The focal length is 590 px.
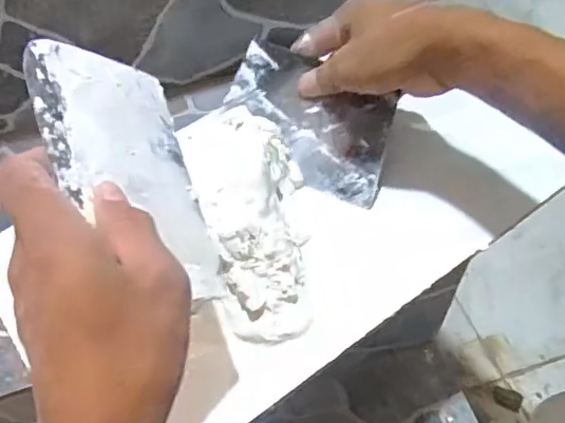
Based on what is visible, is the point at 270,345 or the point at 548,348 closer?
the point at 270,345

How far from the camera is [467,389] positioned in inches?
30.05

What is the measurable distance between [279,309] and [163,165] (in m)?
0.123

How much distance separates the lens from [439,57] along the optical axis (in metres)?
0.355

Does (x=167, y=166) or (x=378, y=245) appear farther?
(x=378, y=245)

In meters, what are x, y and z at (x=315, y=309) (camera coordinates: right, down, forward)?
(0.021, 0.064, 0.386)

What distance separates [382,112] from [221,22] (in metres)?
0.167

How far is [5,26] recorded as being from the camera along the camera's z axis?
43.8 cm

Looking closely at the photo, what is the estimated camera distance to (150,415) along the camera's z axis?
21.9 centimetres

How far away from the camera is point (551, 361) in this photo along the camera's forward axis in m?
0.816

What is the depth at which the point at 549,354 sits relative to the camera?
0.817 metres

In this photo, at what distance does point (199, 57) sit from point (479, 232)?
0.280 m

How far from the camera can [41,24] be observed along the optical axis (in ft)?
1.457

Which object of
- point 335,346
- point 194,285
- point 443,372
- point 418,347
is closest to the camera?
point 194,285

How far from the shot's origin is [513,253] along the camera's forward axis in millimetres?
912

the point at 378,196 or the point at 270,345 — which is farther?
the point at 378,196

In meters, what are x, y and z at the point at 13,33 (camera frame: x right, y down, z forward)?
(-0.205, -0.136, 0.444)

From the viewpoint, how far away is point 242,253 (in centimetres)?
37.5

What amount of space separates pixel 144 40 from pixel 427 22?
237 millimetres

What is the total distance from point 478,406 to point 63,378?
25.77 inches

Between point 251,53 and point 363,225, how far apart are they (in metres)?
0.162

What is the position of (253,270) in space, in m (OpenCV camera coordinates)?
(-0.019, 0.038, 0.383)

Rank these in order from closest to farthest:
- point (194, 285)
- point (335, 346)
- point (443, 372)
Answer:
point (194, 285)
point (335, 346)
point (443, 372)
